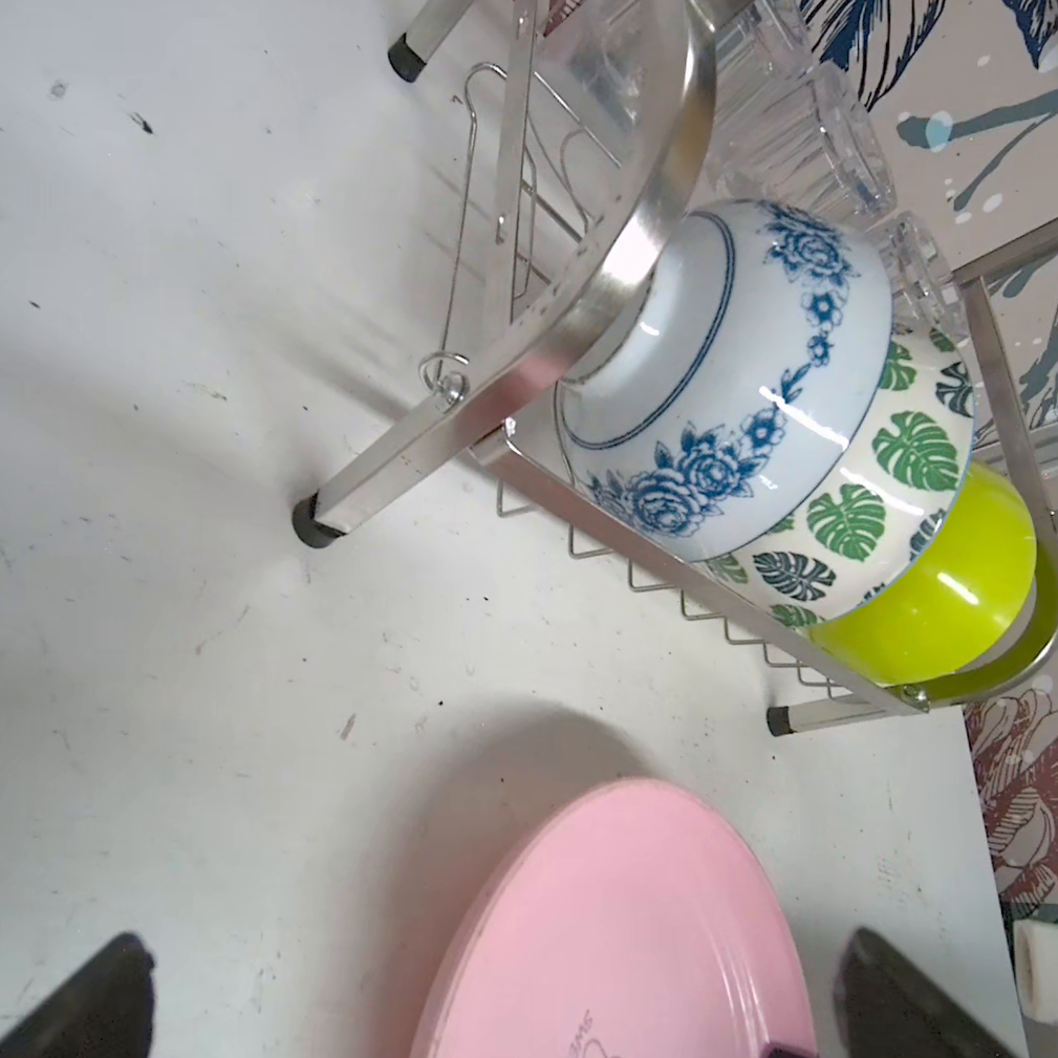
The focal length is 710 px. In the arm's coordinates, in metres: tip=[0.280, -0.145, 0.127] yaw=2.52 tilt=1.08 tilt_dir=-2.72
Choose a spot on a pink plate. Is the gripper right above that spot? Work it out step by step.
Pink plate: pixel (617, 990)
Going straight down, the gripper lands at: (152, 929)
Gap right in the image ≈ 0.155 m
Gap up in the image ≈ -0.023 m
Image right, in the arm's axes = (cos(yaw), sin(yaw)) = (cos(2.52), sin(2.52)) = (-0.813, 0.582)
Image up, in the arm's axes = (-sin(yaw), cos(yaw)) = (-0.582, -0.813)
Move = gap right × image right + gap up × image up = 0.155 × (-0.813, 0.582) + (-0.023) × (-0.582, -0.813) = (-0.113, 0.109) m
Target = tip + move = (0.280, -0.145) + (-0.113, 0.109) = (0.167, -0.036) m
Distance to move = √((-0.113)² + 0.109²) = 0.157 m
Lined up (within 0.02 m)? 0.157 ≥ 0.02, so no
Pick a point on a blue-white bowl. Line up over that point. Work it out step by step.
Blue-white bowl: pixel (708, 427)
Going straight down, the gripper lands at: (152, 929)
Gap right in the image ≈ 0.088 m
Gap up in the image ≈ 0.118 m
Image right, in the arm's axes = (cos(yaw), sin(yaw)) = (cos(2.52), sin(2.52)) = (-0.813, 0.582)
Image up, in the arm's axes = (-sin(yaw), cos(yaw)) = (-0.582, -0.813)
Move = gap right × image right + gap up × image up = 0.088 × (-0.813, 0.582) + 0.118 × (-0.582, -0.813) = (-0.140, -0.045) m
Target = tip + move = (0.280, -0.145) + (-0.140, -0.045) = (0.140, -0.190) m
Distance to move = √((-0.140)² + (-0.045)²) = 0.147 m
Lined up to begin with (within 0.02 m)? 0.147 ≥ 0.02, so no
